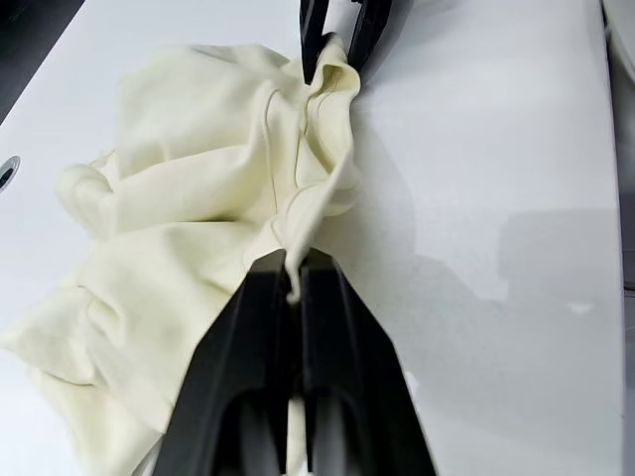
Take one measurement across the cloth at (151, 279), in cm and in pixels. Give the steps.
True size ≈ 23.2 cm
Edges: (64, 418), (290, 61)
Size in the image = √((290 − 64)² + (418 − 61)²) = 423 px
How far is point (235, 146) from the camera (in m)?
0.133
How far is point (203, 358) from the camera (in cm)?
6.2
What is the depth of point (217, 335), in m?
0.064
